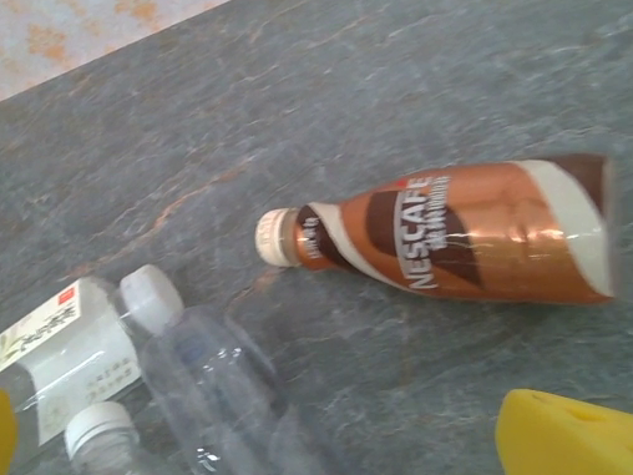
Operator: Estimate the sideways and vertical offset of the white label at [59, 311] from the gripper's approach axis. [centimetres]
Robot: 11.5 cm to the left, 9.5 cm down
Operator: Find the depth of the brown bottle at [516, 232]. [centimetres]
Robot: 17.5 cm
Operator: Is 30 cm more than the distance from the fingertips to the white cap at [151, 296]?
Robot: yep
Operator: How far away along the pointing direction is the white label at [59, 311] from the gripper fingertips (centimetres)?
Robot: 16.6 cm
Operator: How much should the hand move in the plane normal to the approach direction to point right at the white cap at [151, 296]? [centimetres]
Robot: 5.7 cm to the left, 7.9 cm down
